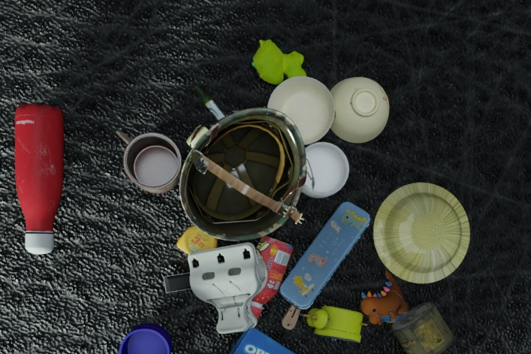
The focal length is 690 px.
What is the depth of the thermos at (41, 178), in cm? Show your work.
Edges: (38, 104), (38, 254)
Physical size parallel to the image plane ≈ 24.3 cm
Size in the image = 254 − 104 = 150 px
Distance from the camera = focal length × physical size / size in the image = 690 × 24.3 / 150 = 111.8 cm
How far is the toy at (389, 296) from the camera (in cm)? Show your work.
Edges: (365, 318), (400, 287)
Physical size parallel to the image plane ≈ 8.2 cm
Size in the image = √((400 − 365)² + (318 − 287)²) = 47 px
Distance from the camera = focal length × physical size / size in the image = 690 × 8.2 / 47 = 120.4 cm
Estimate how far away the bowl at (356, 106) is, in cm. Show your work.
Edges: (360, 76), (360, 143)
Physical size parallel to the image plane ≈ 11.7 cm
Size in the image = 143 − 76 = 67 px
Distance from the camera = focal length × physical size / size in the image = 690 × 11.7 / 67 = 120.5 cm
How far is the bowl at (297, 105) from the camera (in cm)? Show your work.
Edges: (281, 82), (329, 130)
Physical size parallel to the image plane ≈ 11.7 cm
Size in the image = √((329 − 281)² + (130 − 82)²) = 68 px
Distance from the camera = focal length × physical size / size in the image = 690 × 11.7 / 68 = 118.7 cm
